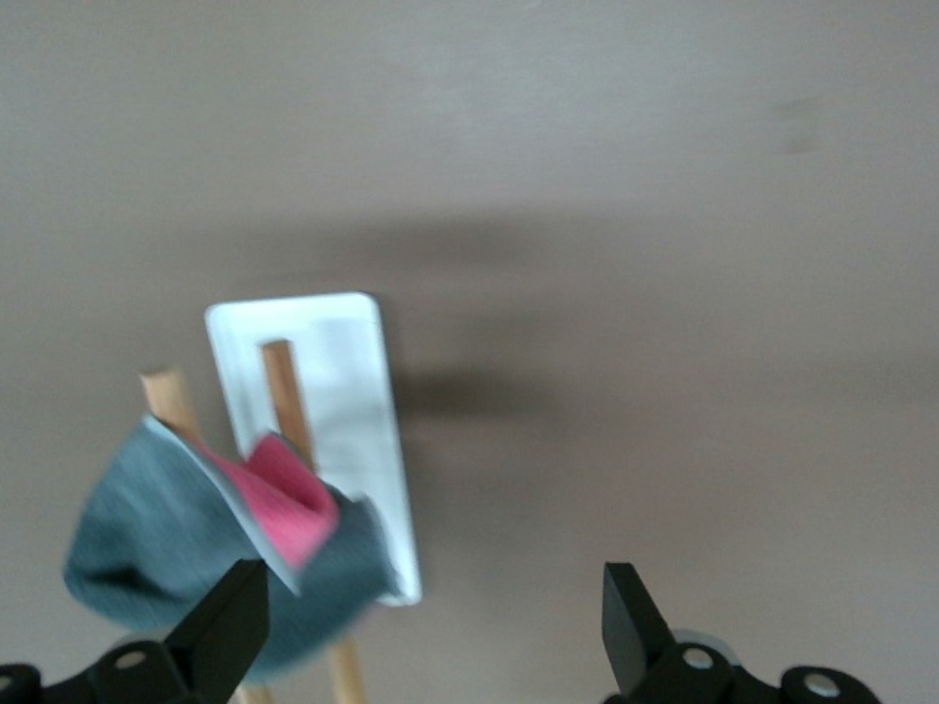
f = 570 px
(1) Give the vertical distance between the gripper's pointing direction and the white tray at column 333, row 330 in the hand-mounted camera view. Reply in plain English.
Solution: According to the wrist camera, the white tray sits relative to the claw's center line at 0.062 metres up.
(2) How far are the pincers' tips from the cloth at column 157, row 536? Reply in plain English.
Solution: The cloth at column 157, row 536 lies roughly 0.161 metres from the fingertips.
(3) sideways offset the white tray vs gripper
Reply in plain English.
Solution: Taken left-right from the claw, the white tray is located 0.079 metres left.
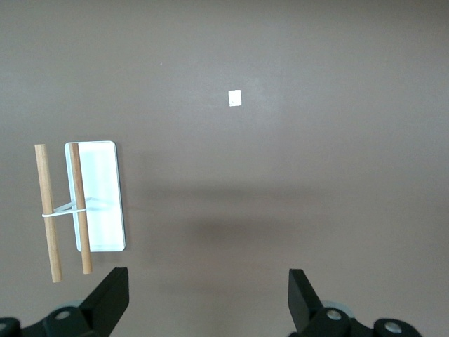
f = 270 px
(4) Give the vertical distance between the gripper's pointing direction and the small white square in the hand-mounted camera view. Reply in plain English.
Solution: According to the wrist camera, the small white square sits relative to the claw's center line at 0.182 metres up.
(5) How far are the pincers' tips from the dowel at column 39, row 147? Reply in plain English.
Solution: The dowel at column 39, row 147 lies roughly 0.414 metres from the fingertips.
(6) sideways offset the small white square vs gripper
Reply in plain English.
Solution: Taken left-right from the claw, the small white square is located 0.026 metres right.
